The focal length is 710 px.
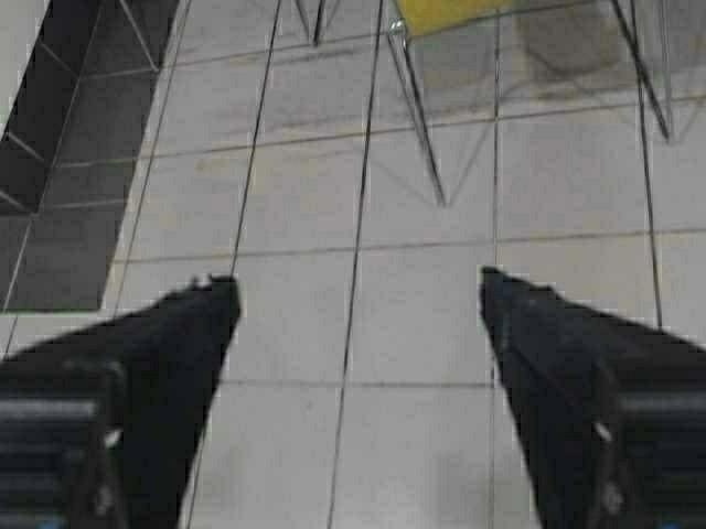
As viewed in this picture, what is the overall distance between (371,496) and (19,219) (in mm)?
1125

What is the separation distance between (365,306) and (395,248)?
0.131 metres

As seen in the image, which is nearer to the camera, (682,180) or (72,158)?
(682,180)

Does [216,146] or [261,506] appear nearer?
[261,506]

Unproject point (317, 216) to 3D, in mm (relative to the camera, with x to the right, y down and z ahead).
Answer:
(-139, -69, 1490)

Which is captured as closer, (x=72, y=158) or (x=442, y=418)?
(x=442, y=418)

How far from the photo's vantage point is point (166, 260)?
1.558 metres

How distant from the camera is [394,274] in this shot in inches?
54.44

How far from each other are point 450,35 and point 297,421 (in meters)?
0.896

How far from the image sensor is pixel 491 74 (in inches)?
59.39

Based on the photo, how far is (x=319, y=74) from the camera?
164.9 centimetres

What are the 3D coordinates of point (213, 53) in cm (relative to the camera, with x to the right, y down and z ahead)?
(-42.4, -49.0, 177.3)

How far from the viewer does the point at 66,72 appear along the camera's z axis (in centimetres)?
182.3

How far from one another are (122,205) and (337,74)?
1.913 feet

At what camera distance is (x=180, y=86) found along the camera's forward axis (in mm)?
1761

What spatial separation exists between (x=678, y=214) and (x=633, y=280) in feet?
0.488

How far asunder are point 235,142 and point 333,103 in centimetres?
24.5

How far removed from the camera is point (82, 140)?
1.778 metres

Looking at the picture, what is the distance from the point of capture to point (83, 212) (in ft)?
5.530

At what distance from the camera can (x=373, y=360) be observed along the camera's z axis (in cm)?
132.2

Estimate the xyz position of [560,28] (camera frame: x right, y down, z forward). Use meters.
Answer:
(0.375, -0.470, 1.505)
